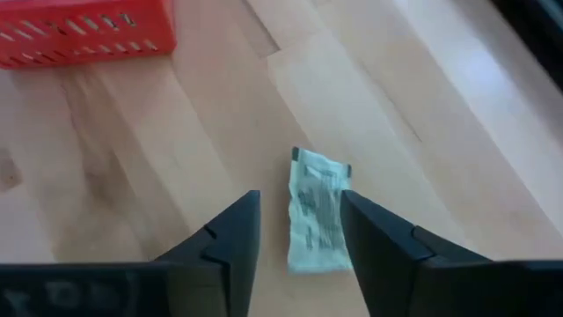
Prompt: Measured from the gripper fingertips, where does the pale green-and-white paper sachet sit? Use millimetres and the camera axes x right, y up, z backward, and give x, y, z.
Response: (7, -6, -23)

